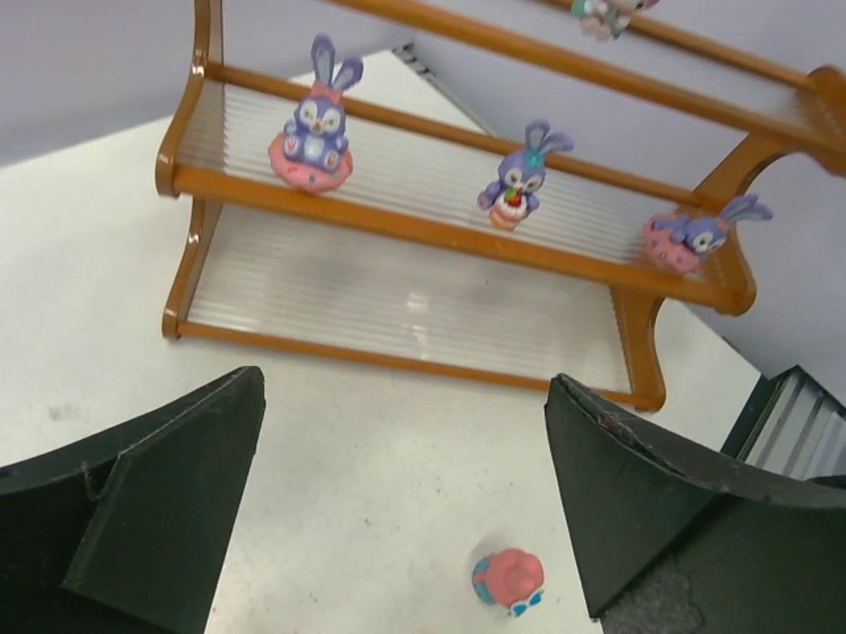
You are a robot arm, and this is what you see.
If a detector's box for the pinched toy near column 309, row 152 landed squarely on the pink figurine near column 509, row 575, is the box displaced to the left or right of where it belongs? -> right
Which side edge of the image does the pinched toy fail to be nearer to than the pink figurine, left or right? -> right
If you scatter-plot the objects' pixel coordinates on matplotlib's default y-up axes without inverting them, which of the pink figurine or the pinched toy is plotted lower? -> the pinched toy
